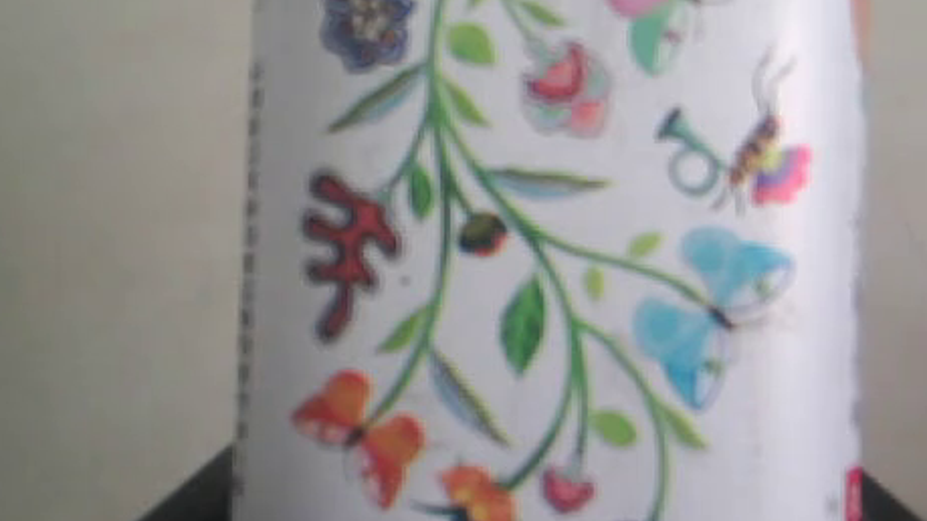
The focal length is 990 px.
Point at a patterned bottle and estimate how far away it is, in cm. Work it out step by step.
Pixel: (550, 431)
Opposite edges: (249, 242), (857, 254)
Size in the image = √((857 - 249)² + (254 - 242)²) = 608 px
Real size ≈ 5.6 cm
Depth = focal length × real size / size in the image = 990 × 5.6 / 608 = 9.1 cm
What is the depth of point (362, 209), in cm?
8.7
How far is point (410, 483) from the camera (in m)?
0.09
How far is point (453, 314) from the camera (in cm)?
8.7
